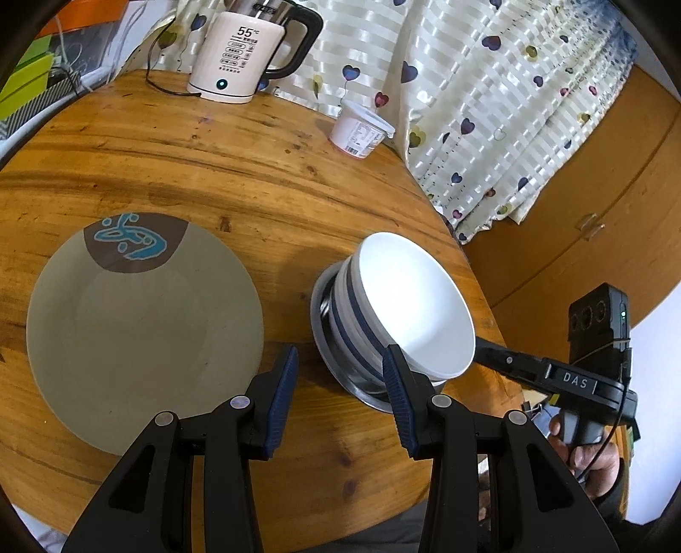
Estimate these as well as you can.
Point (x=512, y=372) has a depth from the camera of 16.2 centimeters.
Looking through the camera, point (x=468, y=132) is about 73.6 centimeters away.
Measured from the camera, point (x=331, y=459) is 14.8 centimeters away.
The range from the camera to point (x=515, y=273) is 89.8 centimeters.
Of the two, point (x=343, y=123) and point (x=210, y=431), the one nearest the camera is point (x=210, y=431).
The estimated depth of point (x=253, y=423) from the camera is 7.0 centimeters.
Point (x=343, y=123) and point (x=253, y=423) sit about 49.8 centimeters from each other.
